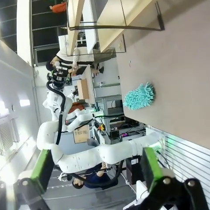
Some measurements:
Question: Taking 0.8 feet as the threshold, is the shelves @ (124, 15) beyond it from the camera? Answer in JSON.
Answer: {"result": true}

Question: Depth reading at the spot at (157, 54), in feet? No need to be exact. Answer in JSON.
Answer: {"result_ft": 2}

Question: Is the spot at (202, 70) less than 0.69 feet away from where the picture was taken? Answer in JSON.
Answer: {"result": false}

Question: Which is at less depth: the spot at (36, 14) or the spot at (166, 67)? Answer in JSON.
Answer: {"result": "spot at (166, 67)"}

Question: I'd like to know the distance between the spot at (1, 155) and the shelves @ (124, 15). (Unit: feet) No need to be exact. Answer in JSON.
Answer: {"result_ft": 10}

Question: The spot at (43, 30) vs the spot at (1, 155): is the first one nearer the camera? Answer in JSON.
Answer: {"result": false}

